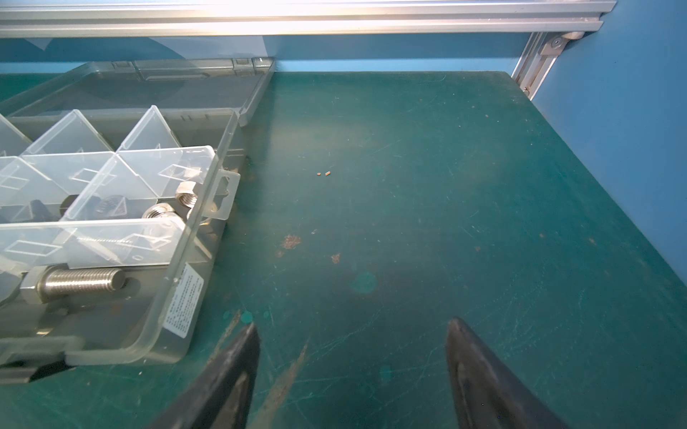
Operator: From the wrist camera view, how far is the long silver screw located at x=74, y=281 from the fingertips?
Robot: It measures 21.3 centimeters.
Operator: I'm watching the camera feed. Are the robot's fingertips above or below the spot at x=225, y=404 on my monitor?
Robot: In the shot, the robot's fingertips are above the spot at x=225, y=404.
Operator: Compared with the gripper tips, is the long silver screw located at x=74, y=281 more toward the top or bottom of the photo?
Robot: The long silver screw located at x=74, y=281 is closer to the top edge than the gripper tips.
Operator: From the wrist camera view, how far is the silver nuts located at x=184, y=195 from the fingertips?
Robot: It measures 19.5 centimeters.
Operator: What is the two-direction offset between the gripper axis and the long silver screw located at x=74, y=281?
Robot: It's 19.9 centimeters to the left and 3.4 centimeters down.
